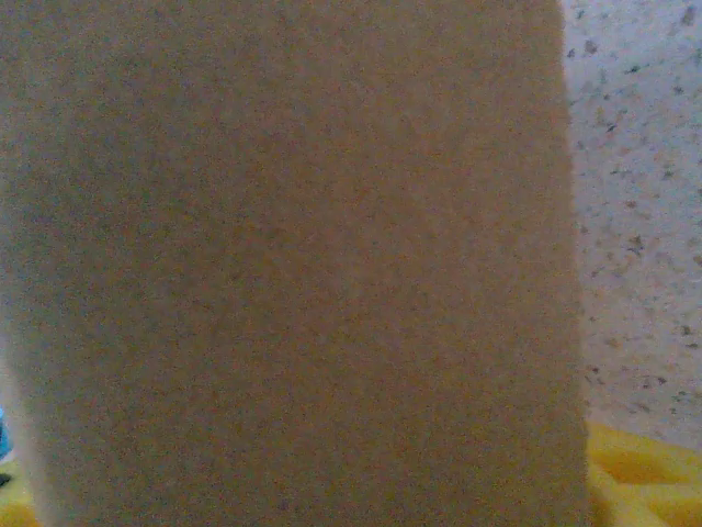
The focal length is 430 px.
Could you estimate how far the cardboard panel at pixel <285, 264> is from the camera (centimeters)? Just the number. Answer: 4.6
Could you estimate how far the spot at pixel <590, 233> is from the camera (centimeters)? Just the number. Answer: 10.9
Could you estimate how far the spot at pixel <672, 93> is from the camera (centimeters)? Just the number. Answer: 8.6
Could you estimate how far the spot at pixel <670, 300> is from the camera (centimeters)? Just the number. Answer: 9.7
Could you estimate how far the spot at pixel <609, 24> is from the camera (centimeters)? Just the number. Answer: 9.2
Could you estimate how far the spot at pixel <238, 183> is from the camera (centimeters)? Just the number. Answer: 4.4
